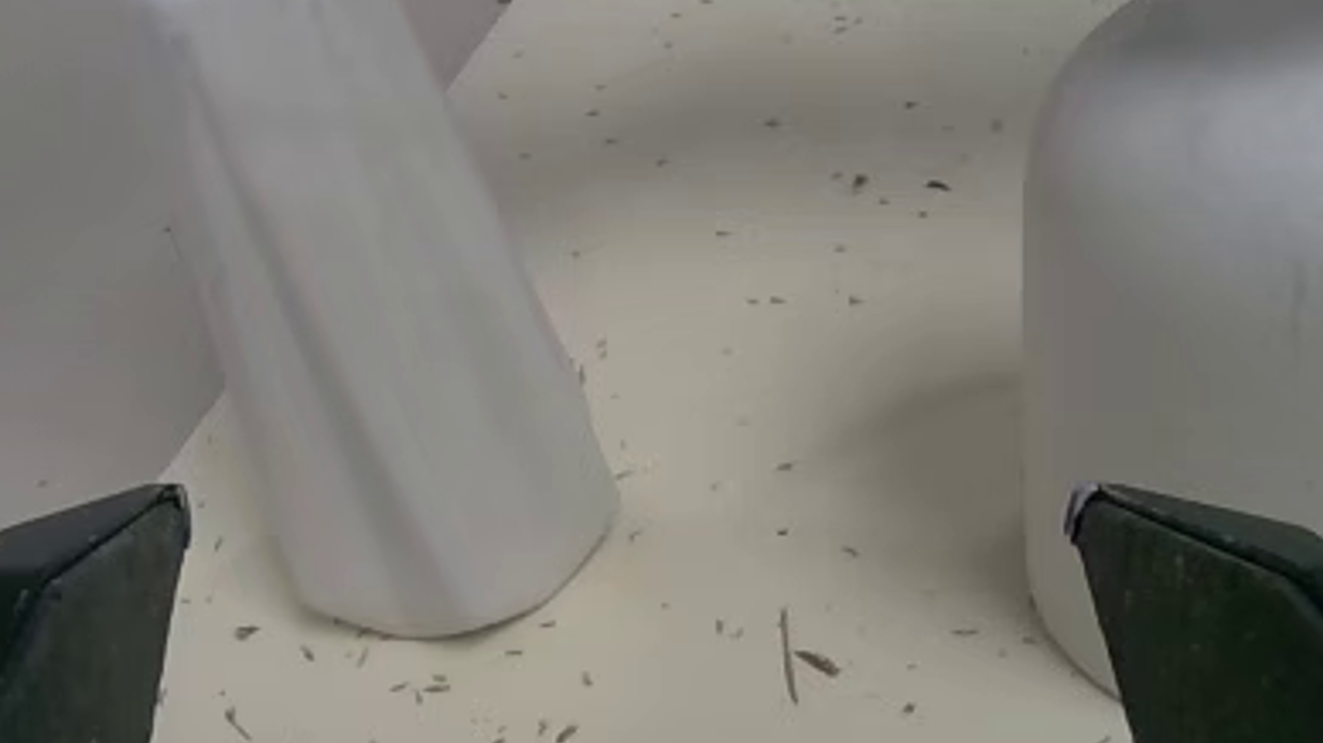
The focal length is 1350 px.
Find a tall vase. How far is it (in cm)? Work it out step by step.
Location: (434, 478)
Endpoints: (206, 318), (496, 218)
Size in pixels = √((496 - 206)² + (318 - 218)²) = 307 px
Real size ≈ 5.1 cm
Distance from the camera = focal length × real size / size in pixels = 1350 × 5.1 / 307 = 22.4 cm
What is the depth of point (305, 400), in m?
0.224
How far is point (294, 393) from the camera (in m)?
0.224
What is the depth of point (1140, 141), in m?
0.161
